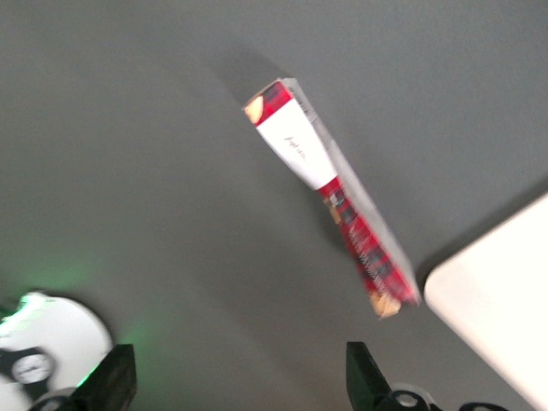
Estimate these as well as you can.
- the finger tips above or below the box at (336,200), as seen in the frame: Below
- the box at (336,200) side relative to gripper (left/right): Right
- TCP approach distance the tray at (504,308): 22.5 cm
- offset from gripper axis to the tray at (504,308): Right: 28.1 cm, down: 7.6 cm
